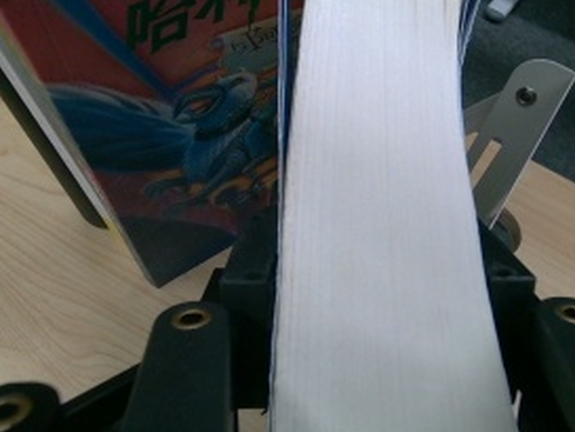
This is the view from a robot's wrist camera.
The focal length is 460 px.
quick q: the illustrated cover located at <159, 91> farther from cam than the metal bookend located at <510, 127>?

no

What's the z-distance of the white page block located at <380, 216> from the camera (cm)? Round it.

8 cm

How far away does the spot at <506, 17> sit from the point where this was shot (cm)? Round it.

147 cm

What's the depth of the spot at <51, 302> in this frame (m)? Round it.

0.31 m

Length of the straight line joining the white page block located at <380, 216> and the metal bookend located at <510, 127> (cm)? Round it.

18 cm

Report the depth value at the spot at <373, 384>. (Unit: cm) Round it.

7 cm

